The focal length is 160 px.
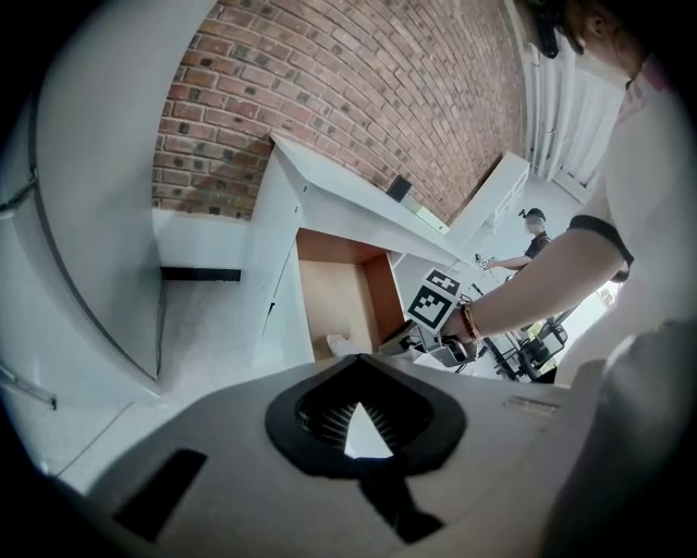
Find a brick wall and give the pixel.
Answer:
[359,87]

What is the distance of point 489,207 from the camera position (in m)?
1.288

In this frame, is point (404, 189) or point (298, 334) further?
point (404, 189)

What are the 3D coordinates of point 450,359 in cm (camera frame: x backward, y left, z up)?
(-24.1, -16.7, -14.8)

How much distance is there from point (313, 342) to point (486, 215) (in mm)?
1849

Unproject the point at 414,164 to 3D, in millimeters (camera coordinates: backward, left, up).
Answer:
(-887, -381, 679)

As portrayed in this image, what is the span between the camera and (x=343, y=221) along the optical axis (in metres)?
0.266

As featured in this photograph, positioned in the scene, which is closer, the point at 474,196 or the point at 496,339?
the point at 474,196

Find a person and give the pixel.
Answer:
(534,247)

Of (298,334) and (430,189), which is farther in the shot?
(430,189)

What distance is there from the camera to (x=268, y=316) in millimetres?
360

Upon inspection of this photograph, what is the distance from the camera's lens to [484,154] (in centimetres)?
107.3

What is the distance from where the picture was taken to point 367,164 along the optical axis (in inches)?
29.87

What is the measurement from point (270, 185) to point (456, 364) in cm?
57.5

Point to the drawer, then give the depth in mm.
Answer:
(337,294), 441 mm

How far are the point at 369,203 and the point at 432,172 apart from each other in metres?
1.164

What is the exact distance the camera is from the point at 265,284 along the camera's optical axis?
34.6cm

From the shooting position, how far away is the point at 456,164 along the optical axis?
1.040m

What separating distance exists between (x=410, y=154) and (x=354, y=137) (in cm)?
38.7

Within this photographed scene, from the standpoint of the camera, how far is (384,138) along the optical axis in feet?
2.257
